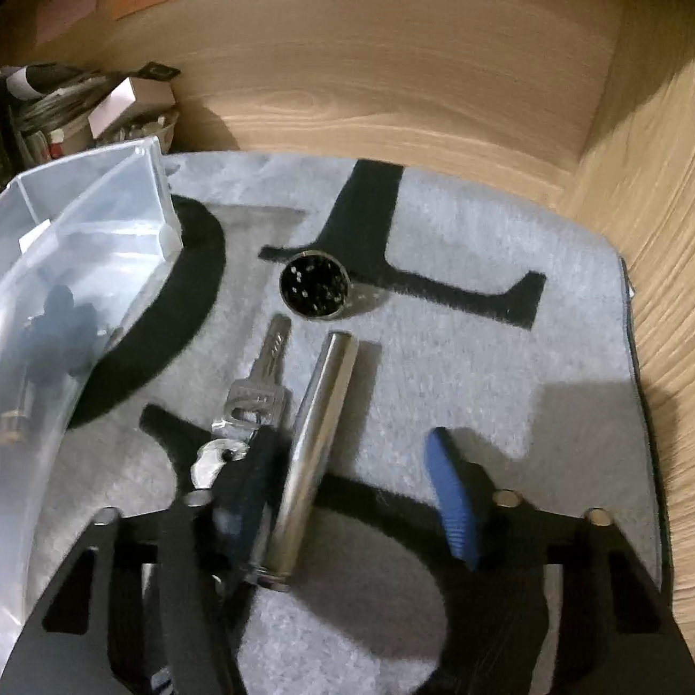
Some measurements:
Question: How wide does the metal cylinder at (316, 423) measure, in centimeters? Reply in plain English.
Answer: Looks like 1.3 cm.

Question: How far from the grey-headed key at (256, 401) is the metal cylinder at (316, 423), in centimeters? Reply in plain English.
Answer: Somewhere around 2.9 cm.

